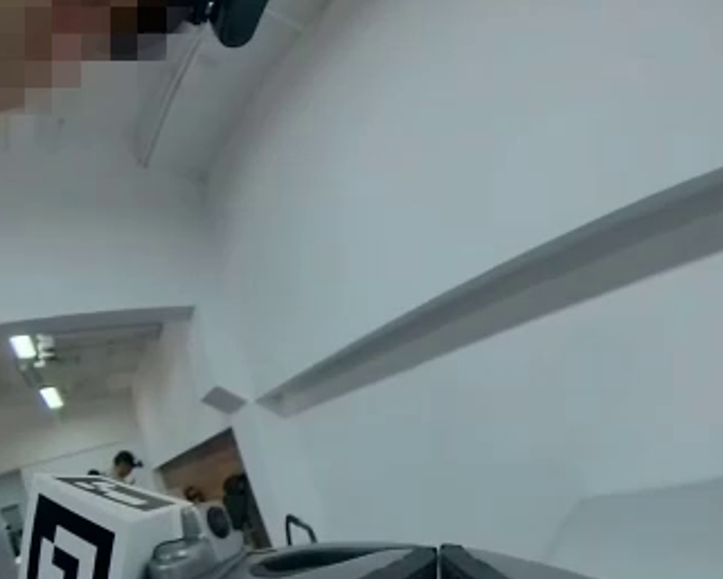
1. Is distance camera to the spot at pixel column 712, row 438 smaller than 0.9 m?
Yes.
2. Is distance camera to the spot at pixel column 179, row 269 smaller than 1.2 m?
No.
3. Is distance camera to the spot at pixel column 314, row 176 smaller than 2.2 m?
Yes.
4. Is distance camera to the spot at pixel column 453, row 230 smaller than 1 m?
Yes.
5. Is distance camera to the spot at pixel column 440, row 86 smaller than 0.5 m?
No.
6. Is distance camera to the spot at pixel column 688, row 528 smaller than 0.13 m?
No.
